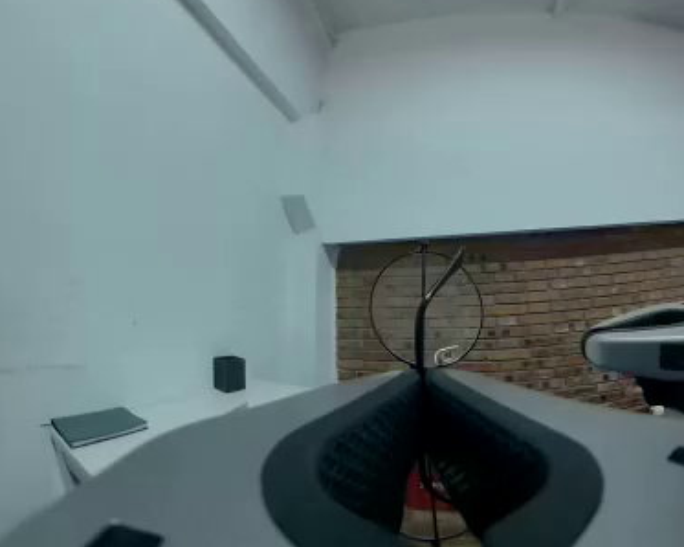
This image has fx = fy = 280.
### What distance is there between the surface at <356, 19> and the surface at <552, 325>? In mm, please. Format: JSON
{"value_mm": 2704}

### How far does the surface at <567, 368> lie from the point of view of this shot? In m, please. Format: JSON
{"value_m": 1.254}

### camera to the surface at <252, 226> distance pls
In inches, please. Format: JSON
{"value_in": 55.0}

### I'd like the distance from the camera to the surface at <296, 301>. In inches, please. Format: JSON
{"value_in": 65.8}

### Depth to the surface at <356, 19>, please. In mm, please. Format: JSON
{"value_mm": 1749}

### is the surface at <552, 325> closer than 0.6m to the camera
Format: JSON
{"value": false}

